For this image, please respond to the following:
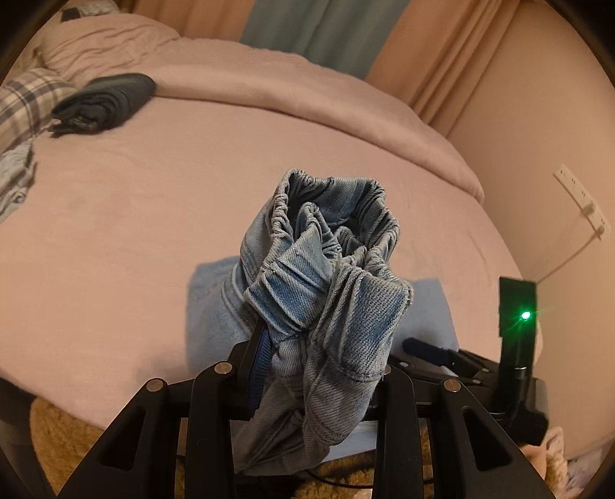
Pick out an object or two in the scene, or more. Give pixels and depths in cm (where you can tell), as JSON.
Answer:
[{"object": "folded dark garment", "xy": [104, 102]}, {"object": "tan fluffy rug", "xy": [58, 441]}, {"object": "bunched elastic waistband", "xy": [327, 269], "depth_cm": 9.3}, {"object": "wall", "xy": [538, 154]}]

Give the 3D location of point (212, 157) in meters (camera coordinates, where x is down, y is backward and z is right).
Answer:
(-0.155, -0.316, -0.144)

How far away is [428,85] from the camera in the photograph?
90.6cm

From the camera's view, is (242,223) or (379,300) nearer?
(379,300)

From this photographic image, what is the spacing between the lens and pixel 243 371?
0.244ft

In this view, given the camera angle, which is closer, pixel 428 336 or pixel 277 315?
pixel 277 315

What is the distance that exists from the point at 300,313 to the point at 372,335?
32mm

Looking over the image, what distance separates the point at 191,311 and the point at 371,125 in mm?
608

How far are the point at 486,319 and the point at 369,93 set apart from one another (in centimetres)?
90.8

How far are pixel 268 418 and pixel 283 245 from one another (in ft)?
0.291

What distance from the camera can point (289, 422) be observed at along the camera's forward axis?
0.100 meters

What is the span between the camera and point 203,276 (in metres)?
0.208

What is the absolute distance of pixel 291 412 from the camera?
0.322 ft

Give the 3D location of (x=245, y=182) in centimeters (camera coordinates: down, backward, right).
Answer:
(-10.5, -30.6, -8.5)

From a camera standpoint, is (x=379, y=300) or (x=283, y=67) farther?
(x=283, y=67)

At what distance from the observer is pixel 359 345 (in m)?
0.070

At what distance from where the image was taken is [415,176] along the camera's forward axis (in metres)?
0.555

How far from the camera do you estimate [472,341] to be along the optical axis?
0.892 ft
